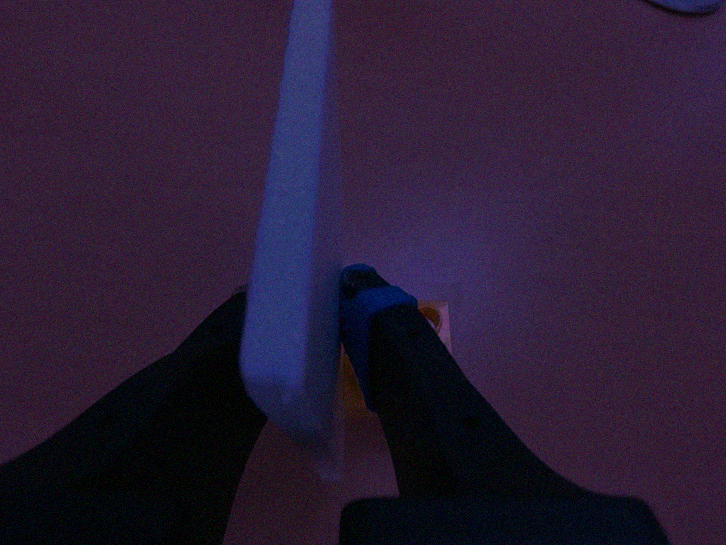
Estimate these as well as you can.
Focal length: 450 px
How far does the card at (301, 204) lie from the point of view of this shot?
6.6cm
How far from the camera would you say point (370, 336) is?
10.2cm
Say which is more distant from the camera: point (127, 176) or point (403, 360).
point (127, 176)
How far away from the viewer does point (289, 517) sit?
13.9cm
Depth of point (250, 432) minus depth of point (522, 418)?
-6.1cm
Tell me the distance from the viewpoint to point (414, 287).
18.1cm
